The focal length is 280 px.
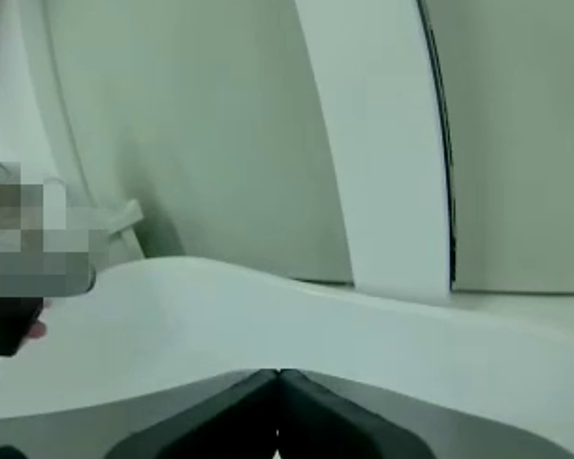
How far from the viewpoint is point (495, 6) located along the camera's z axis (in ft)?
1.349

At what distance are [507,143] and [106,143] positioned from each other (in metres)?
1.571

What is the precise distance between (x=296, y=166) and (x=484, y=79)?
0.502m

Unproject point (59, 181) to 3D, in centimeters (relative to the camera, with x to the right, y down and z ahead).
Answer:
(-133.8, -29.1, 139.0)

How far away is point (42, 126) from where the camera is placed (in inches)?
50.46

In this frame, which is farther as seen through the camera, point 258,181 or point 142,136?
point 142,136

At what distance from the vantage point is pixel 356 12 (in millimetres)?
421

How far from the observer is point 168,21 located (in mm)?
792

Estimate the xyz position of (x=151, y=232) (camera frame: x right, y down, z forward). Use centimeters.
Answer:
(-66.4, 1.2, 131.0)

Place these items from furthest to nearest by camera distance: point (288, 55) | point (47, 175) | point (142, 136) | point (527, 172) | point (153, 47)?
point (47, 175) > point (142, 136) > point (153, 47) > point (288, 55) > point (527, 172)

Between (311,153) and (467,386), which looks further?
(311,153)

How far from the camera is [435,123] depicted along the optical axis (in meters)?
0.440

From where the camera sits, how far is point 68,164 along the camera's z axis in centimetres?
143.3

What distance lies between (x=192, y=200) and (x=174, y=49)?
1.788 ft

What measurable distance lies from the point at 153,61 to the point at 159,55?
0.128 feet

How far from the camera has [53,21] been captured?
1.135 m

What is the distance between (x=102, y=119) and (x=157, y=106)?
0.472 metres

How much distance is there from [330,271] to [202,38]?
825 mm

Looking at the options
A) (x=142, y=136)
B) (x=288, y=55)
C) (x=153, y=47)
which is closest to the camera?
(x=288, y=55)

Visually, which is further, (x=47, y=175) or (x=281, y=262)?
(x=47, y=175)

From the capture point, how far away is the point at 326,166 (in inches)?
29.00

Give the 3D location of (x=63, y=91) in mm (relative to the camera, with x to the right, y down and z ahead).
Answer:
(-1307, -824, 1311)

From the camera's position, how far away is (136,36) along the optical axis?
885 mm
